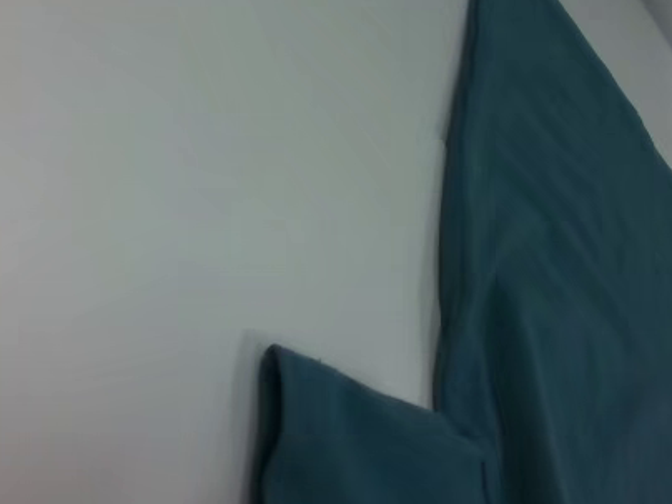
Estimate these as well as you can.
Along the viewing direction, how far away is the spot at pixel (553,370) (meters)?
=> 0.374 m
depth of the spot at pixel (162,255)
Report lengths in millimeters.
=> 220 mm
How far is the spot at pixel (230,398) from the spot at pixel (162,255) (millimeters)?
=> 34 mm
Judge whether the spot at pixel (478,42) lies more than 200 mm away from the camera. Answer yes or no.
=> yes
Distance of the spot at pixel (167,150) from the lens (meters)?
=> 0.238 m
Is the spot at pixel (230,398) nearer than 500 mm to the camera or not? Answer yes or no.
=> yes
